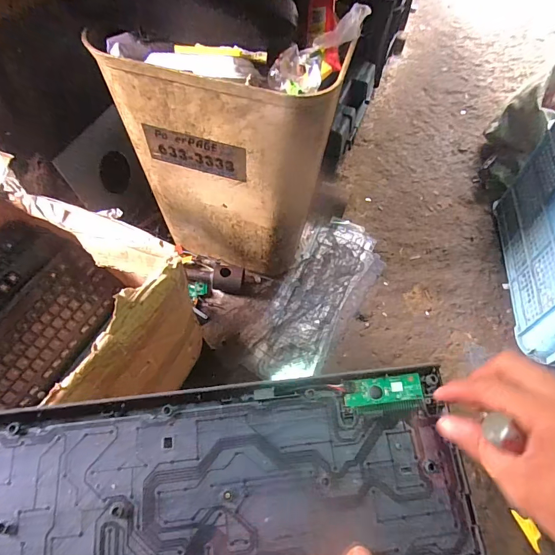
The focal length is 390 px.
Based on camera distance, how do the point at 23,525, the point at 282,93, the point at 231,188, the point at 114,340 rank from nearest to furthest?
the point at 23,525 < the point at 114,340 < the point at 282,93 < the point at 231,188

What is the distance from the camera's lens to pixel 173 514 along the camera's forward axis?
0.895 ft

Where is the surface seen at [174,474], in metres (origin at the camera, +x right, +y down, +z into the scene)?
(-0.075, 0.144, 0.283)

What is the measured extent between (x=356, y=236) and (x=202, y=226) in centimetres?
41.3

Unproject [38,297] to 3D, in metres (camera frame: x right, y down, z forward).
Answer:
(-0.373, 0.031, 0.605)

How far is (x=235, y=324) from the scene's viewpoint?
86.7cm

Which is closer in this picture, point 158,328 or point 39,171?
point 158,328

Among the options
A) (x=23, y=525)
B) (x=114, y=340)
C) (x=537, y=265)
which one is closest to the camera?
(x=23, y=525)

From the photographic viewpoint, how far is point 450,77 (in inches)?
54.78

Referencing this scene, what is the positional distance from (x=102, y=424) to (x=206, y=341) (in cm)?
53.5

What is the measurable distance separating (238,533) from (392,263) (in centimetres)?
81.0

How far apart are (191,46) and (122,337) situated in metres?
0.406

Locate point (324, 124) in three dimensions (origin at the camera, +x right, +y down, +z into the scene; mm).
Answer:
(71, -228, 574)

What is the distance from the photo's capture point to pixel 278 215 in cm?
71.7

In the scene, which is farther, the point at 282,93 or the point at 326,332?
the point at 326,332

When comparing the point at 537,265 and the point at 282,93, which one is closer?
the point at 282,93

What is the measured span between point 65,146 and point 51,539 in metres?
0.730

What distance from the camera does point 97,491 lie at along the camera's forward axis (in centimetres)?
27.5

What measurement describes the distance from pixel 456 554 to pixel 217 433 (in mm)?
193

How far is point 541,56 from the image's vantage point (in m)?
1.424

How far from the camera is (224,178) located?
0.658m

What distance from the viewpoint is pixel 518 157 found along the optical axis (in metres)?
1.055

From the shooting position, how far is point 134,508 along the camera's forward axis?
0.896ft
